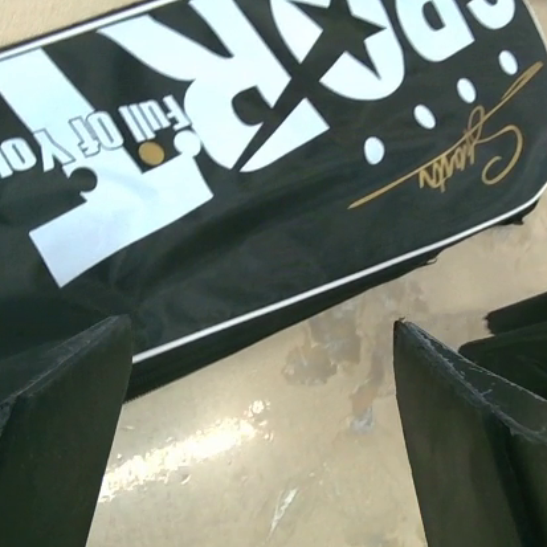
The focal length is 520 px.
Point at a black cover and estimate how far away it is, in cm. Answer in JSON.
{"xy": [205, 162], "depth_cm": 24.7}
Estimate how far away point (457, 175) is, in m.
0.349
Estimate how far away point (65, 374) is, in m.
0.101
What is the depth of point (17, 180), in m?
0.200
